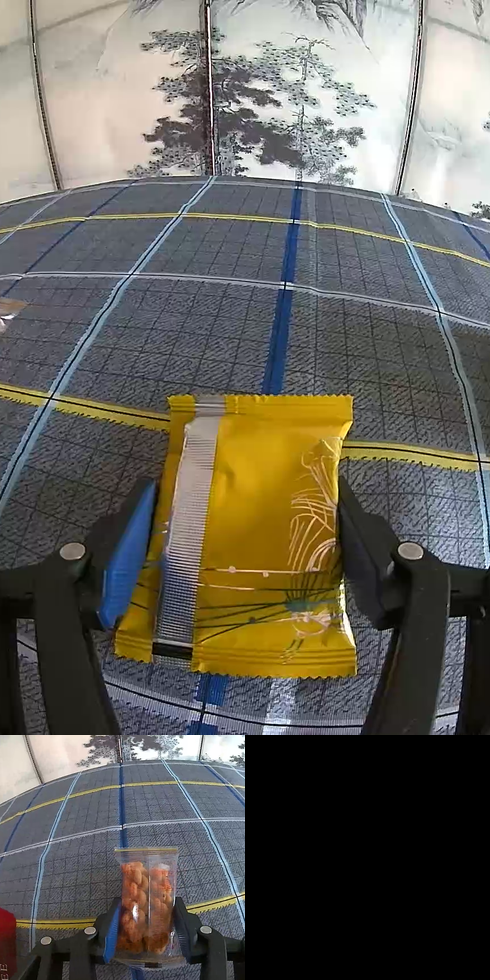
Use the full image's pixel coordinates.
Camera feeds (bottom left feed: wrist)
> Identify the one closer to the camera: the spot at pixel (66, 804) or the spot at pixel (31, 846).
The spot at pixel (31, 846).
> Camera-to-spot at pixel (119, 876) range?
14.4 cm.
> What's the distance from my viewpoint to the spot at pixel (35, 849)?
18.8 cm.
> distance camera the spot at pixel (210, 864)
13.5 cm.
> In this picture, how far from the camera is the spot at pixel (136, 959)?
9.2 cm.
